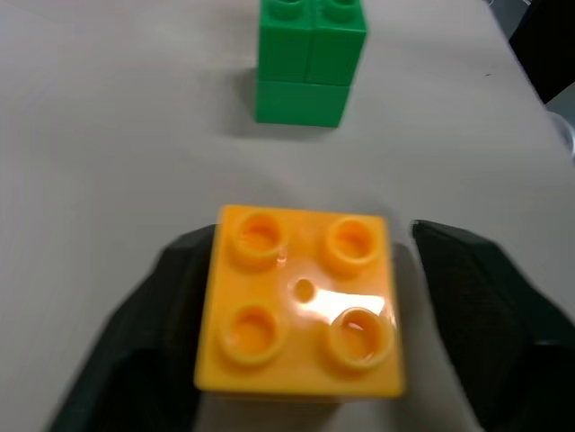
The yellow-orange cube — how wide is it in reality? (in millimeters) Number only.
37

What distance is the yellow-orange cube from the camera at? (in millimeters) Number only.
69

